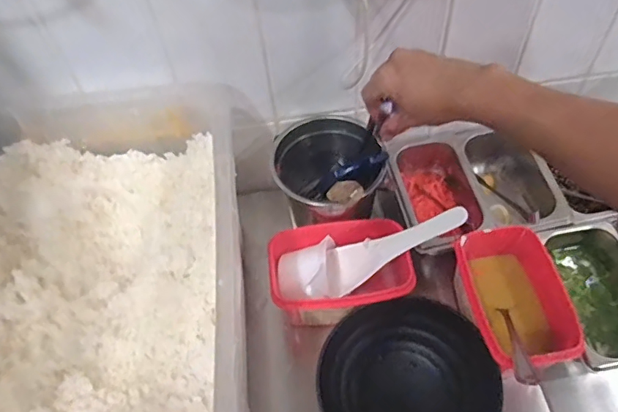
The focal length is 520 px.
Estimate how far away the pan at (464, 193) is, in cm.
68.1
